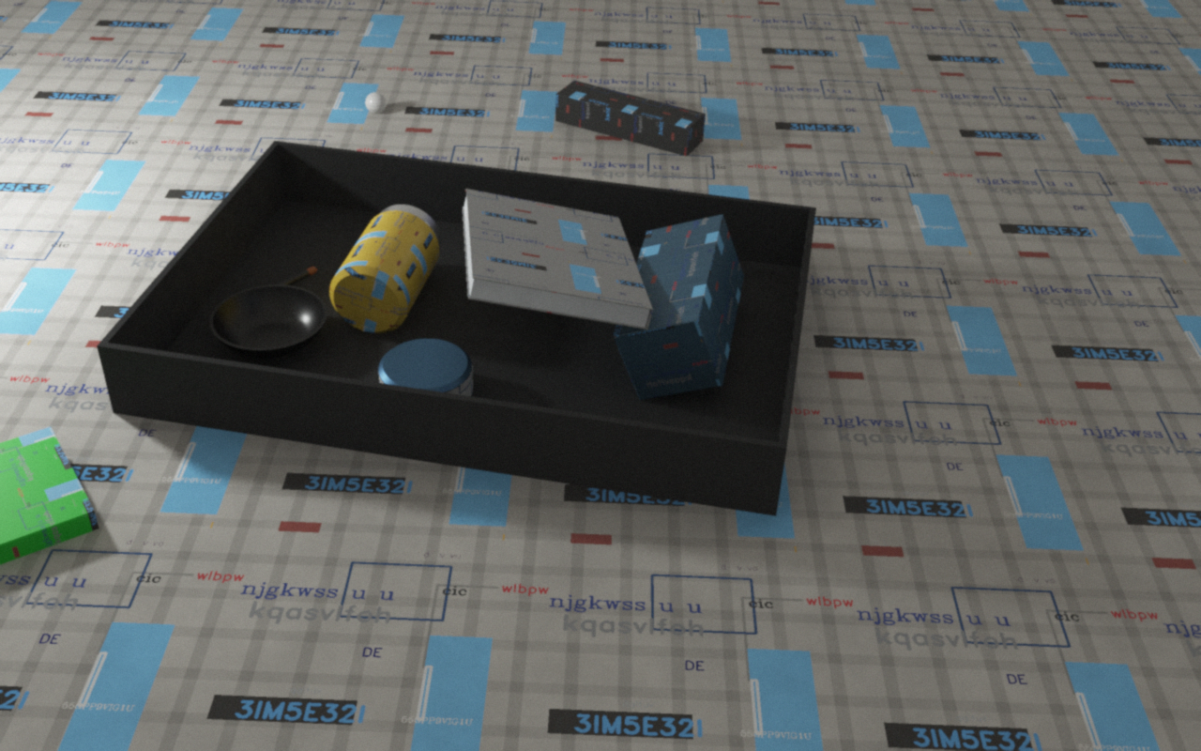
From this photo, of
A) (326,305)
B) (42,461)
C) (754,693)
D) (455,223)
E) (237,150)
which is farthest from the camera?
(237,150)

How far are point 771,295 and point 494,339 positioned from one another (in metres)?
0.298

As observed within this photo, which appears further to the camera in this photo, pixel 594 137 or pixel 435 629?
pixel 594 137

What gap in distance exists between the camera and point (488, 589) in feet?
3.355

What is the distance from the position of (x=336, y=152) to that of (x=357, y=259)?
0.772 feet

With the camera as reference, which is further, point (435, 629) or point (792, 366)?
point (792, 366)

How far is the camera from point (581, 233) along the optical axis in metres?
1.295

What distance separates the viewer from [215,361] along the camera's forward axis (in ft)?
3.679

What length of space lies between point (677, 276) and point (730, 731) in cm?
46.0

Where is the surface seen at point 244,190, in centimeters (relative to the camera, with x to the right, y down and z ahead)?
(-37.5, -19.5, 137.3)

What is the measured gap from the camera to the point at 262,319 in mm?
1289

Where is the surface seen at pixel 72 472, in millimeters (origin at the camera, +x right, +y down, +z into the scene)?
(-439, 81, 1085)

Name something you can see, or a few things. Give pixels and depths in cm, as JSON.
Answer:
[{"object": "ball", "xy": [375, 102], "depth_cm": 165.9}, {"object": "book", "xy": [552, 260], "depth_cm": 120.7}]

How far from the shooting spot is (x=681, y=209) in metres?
1.394

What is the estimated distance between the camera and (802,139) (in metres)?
1.659

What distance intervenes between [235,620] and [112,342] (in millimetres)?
308

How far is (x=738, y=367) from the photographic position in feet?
4.137

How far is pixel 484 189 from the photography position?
1.426 m
